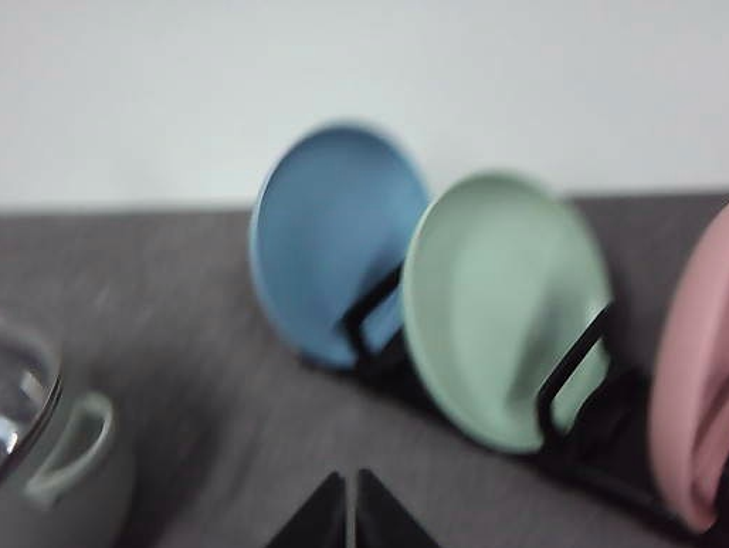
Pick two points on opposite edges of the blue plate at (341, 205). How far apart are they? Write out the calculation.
Actual span ≈ 18.5 cm
Edge pixels: (279, 334), (375, 132)
Span in pixels = √((375 − 279)² + (334 − 132)²) = 224 px
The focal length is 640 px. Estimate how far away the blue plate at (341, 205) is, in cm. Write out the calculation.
Depth = focal length × actual span ÷ span in pixels = 640 × 18.5 ÷ 224 = 52.9 cm
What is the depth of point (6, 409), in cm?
51.5
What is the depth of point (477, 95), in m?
0.68
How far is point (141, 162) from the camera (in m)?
0.86
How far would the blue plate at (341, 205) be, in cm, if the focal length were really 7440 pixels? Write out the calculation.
Depth = focal length × actual span ÷ span in pixels = 7440 × 18.5 ÷ 224 = 614.5 cm
